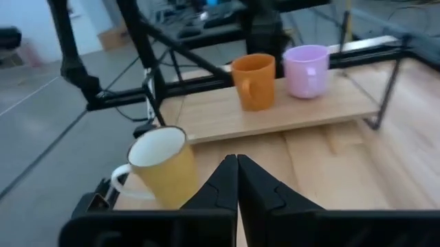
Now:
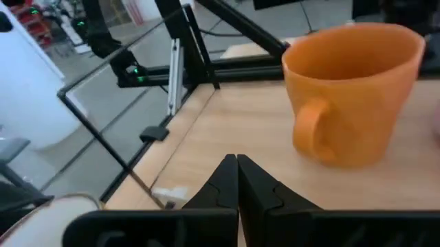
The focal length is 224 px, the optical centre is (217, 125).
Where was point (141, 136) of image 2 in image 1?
[135, 133]
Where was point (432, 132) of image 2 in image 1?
[288, 94]
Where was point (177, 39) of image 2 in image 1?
[149, 68]
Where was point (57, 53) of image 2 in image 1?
out of view
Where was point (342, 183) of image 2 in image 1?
[262, 115]
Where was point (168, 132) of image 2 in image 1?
[156, 126]
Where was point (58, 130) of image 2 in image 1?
out of view
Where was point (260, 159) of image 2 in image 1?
[226, 117]
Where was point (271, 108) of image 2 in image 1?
[223, 98]
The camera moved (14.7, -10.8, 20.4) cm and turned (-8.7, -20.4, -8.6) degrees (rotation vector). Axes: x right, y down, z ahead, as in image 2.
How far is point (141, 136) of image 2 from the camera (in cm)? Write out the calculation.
Same point in image 1: (135, 133)
Lens distortion: small
Without the rotation = (135, 133) rotated by (8.7, 20.4, 8.6) degrees = (220, 93)
Disparity in x = 220 - 141 = 79 px
Pixels from centre = 220 - 217 = 3 px
Depth = (focal length × move right - pixels from centre × move ahead) / disparity = (224 × 14.7 - 3 × 20.4) / 79 = (3292.8 - 61.2) / 79 = 3231.6 / 79 = 40.9 cm
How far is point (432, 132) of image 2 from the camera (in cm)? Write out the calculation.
Same point in image 1: (288, 94)
Lens distortion: small
Without the rotation = (288, 94) rotated by (8.7, 20.4, 8.6) degrees = (405, 68)
Disparity in y = 68 - 132 = -64 px
Pixels from centre = 68 - 125 = -57 px
Depth = (focal length × move down - pixels from centre × move ahead) / disparity = (224 × (-10.8) - (-57) × 20.4) / (-64) = (-2419.2 - (-1162.8)) / (-64) = -1256.4 / (-64) = 19.6 cm
